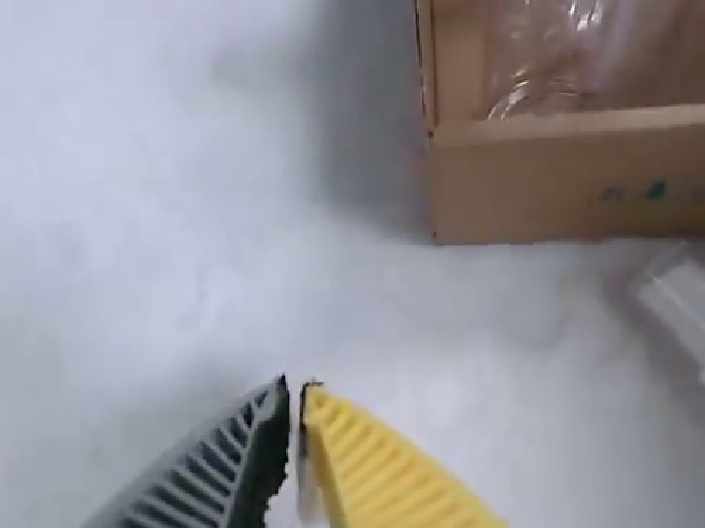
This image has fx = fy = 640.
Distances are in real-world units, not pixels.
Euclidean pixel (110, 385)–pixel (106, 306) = 2.4 centimetres.
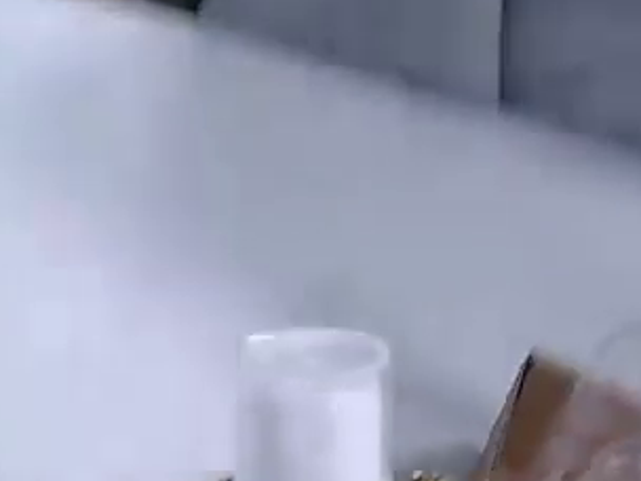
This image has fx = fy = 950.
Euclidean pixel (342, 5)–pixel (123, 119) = 13.9 centimetres.
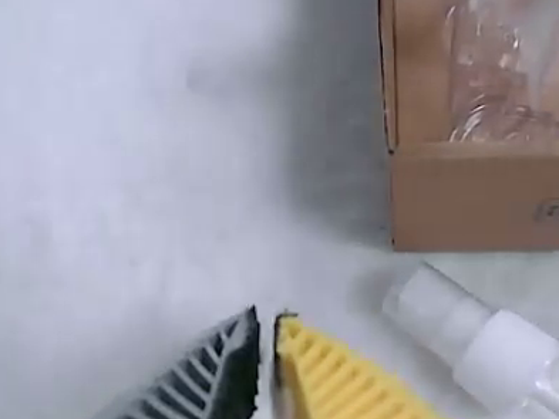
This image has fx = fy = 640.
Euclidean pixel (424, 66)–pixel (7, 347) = 14.9 centimetres.
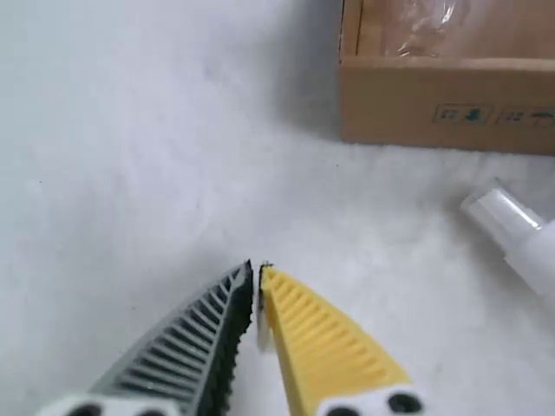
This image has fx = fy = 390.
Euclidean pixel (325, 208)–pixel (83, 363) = 12.3 centimetres.
